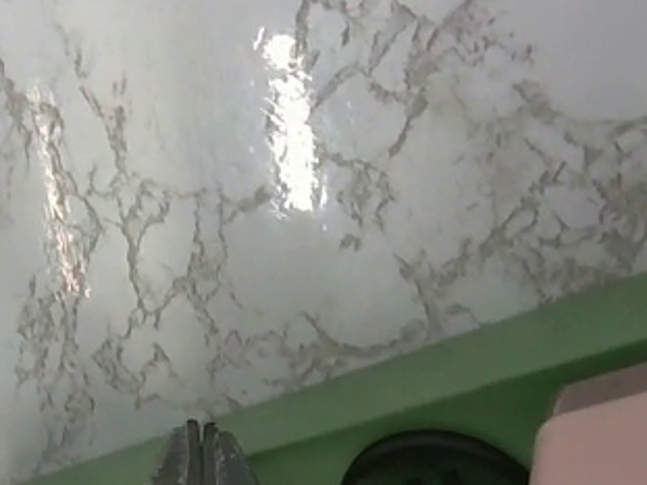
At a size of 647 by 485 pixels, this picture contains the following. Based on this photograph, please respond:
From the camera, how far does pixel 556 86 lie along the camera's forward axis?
143 mm

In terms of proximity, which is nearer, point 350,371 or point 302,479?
point 302,479

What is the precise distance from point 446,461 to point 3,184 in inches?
4.61

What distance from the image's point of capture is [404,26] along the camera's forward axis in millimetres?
148

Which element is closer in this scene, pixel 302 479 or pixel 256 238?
pixel 302 479

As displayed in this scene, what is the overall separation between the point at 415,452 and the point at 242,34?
3.25 inches

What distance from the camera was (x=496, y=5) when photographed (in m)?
0.143

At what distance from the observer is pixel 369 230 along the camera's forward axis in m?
0.159

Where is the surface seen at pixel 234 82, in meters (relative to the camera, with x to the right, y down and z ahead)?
(-0.017, -0.030, 0.160)

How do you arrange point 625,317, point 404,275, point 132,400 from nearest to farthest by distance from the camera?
point 625,317 < point 404,275 < point 132,400

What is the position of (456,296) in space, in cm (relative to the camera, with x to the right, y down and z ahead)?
(2.5, 1.0, 15.7)

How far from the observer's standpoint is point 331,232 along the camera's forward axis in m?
0.162

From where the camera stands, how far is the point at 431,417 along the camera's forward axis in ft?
0.446

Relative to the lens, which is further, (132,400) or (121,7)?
(132,400)

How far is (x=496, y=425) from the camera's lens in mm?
132

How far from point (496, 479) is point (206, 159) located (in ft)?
0.270

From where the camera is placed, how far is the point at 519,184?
0.488ft

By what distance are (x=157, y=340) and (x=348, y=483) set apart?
62 mm

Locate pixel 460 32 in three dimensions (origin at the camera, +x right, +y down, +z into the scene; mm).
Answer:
(22, -35, 145)

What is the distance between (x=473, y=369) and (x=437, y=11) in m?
0.061

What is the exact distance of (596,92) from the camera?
0.464ft

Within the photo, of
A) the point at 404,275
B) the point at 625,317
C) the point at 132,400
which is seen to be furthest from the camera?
the point at 132,400

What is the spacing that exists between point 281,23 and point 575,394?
8.2cm
